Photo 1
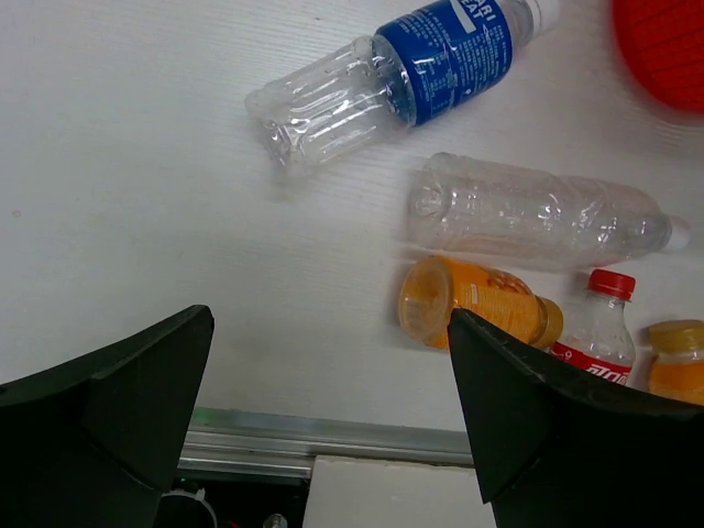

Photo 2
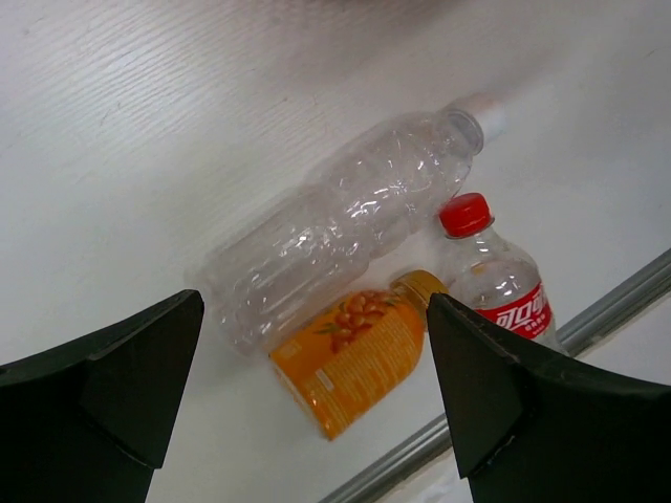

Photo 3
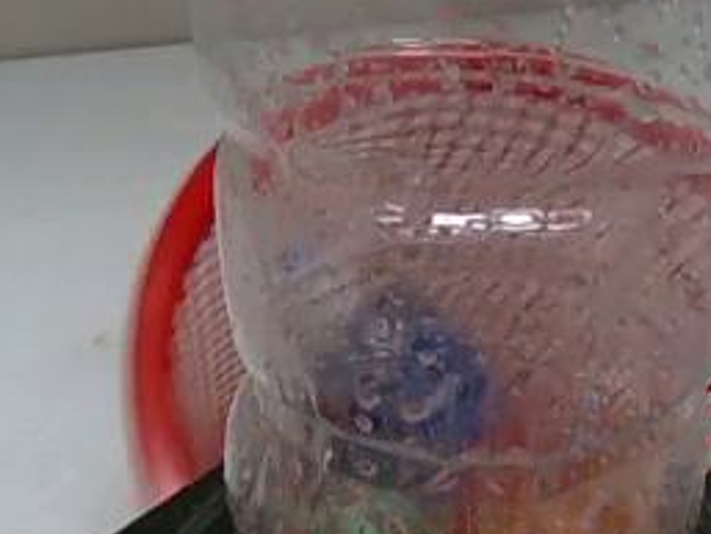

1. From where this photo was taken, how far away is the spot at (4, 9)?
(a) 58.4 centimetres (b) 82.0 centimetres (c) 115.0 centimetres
a
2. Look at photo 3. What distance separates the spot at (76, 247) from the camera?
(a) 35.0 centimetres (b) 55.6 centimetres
b
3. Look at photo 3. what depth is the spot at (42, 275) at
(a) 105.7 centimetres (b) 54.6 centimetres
b
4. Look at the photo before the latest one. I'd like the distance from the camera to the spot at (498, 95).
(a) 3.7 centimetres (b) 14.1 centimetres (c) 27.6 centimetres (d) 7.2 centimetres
c
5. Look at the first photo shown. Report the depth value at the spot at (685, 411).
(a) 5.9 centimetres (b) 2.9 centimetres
a
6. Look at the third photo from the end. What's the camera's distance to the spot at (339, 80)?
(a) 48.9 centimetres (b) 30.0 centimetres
b
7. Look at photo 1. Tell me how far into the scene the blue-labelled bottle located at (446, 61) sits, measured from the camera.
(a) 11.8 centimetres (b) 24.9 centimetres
b
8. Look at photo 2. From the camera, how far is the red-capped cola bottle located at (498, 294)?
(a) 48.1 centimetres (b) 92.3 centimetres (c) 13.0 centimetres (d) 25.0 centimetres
d
